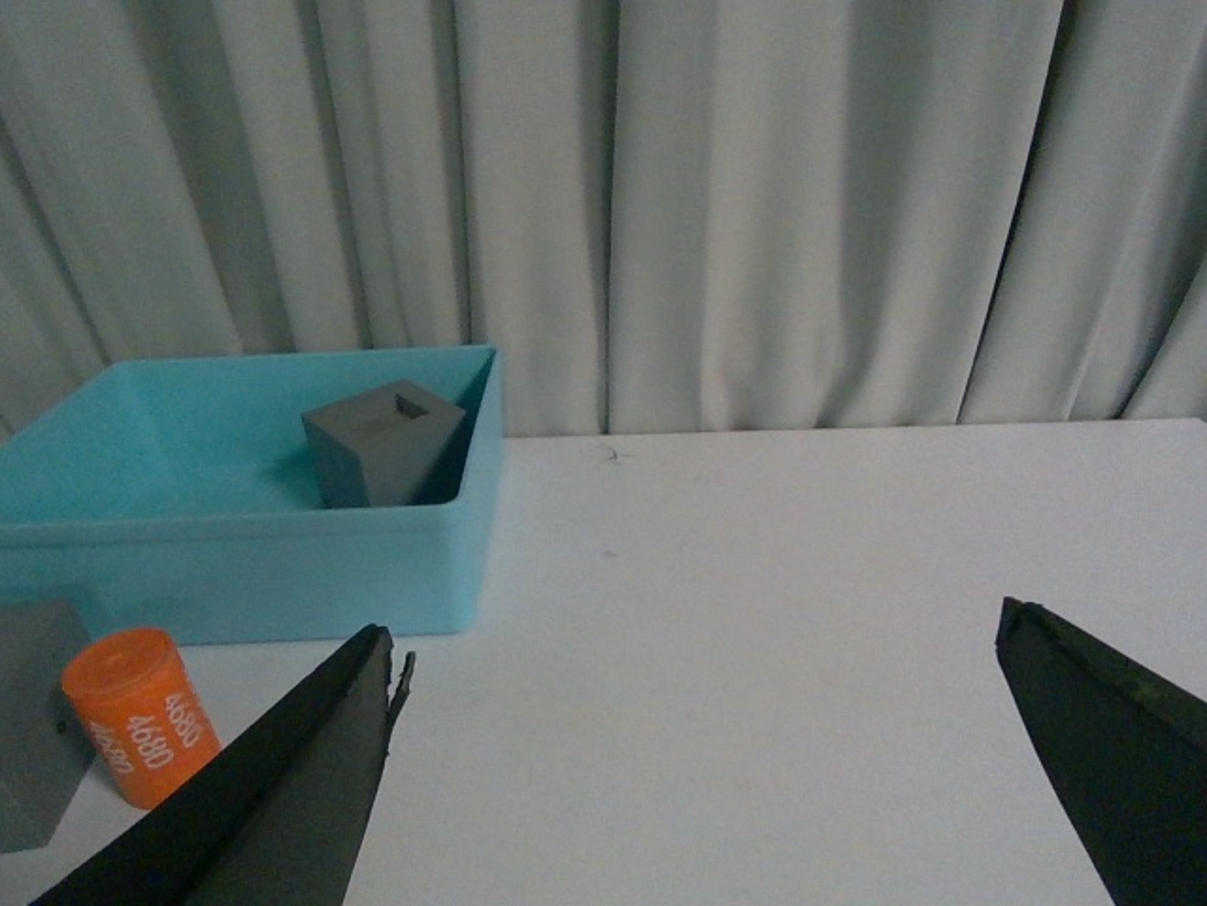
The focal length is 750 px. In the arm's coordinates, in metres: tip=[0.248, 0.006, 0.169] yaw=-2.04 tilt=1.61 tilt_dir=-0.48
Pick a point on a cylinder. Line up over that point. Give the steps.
Cylinder: at (134, 716)
Spot straight below the gripper: below the image
Gap right in the image ≈ -0.237 m
Gap up in the image ≈ 0.179 m
Image right, in the arm's axes = (cos(yaw), sin(yaw)) = (cos(-2.04), sin(-2.04)) = (-0.452, -0.892)
Image up, in the arm's axes = (-sin(yaw), cos(yaw)) = (0.892, -0.452)
Move = gap right × image right + gap up × image up = -0.237 × (-0.452, -0.892) + 0.179 × (0.892, -0.452) = (0.267, 0.130) m
New position = tip + move = (0.248, 0.006) + (0.267, 0.130) = (0.515, 0.136) m
Length of the move = √(0.267² + 0.130²) = 0.297 m
Lined up already (within 0.02 m)? 0.297 ≥ 0.02, so no
